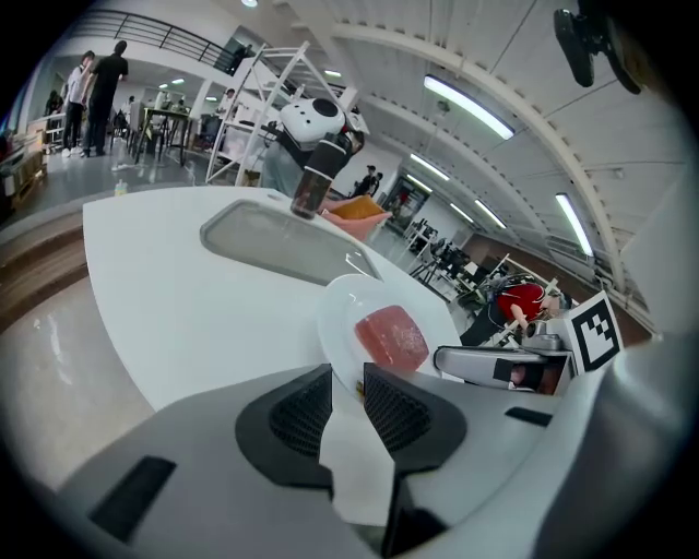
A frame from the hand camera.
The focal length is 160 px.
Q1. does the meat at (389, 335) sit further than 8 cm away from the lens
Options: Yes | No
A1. Yes

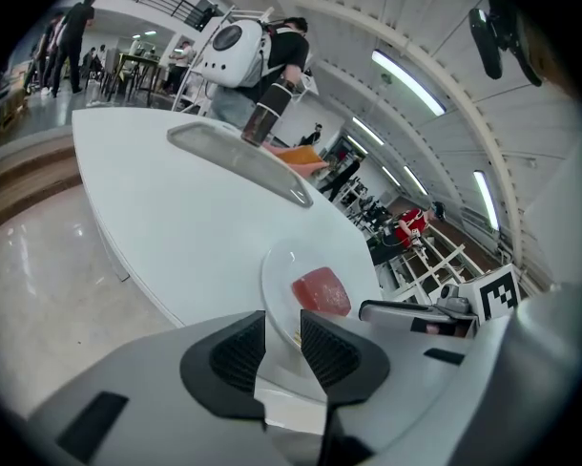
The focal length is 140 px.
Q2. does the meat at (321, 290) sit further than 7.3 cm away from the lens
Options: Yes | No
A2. Yes

